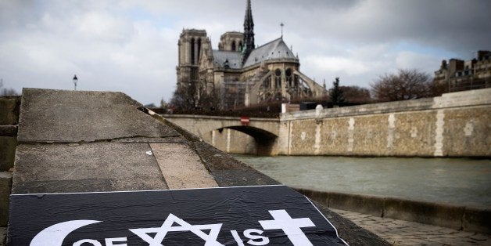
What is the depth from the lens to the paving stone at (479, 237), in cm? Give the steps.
Edges: (470, 236), (490, 237)
Actual span parallel to the image plane ≈ 23.6 cm
Span in pixels = √((490 - 470)² + (237 - 236)²) = 20 px
Focal length ≈ 440 px
Distance = focal length · actual span / span in pixels = 440 · 23.6 / 20 = 519.2 cm
